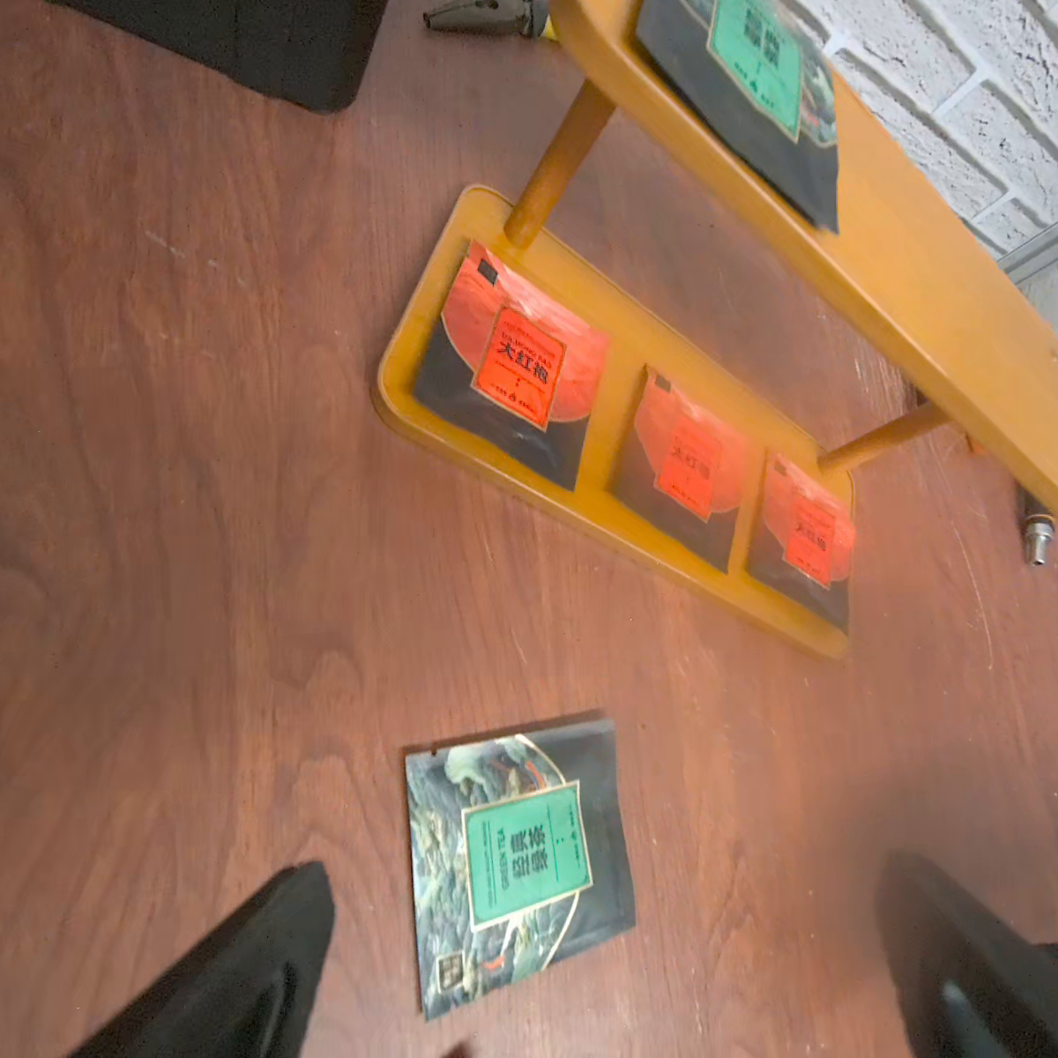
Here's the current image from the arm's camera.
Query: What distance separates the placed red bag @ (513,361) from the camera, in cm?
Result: 27.2
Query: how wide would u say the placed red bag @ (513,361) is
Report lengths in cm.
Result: 7.9
